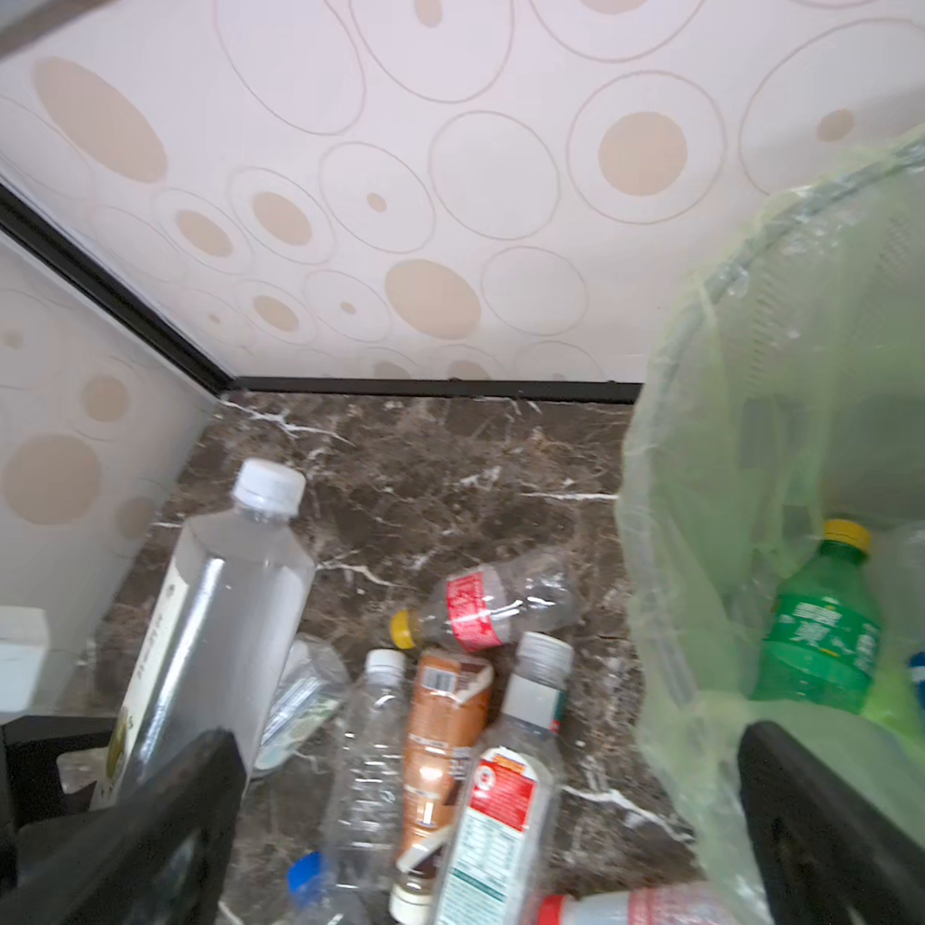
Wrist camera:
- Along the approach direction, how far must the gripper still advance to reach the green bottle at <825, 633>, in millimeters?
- 166 mm
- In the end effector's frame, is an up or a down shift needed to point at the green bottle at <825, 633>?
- down
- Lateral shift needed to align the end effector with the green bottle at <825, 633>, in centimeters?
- 20.1 cm right
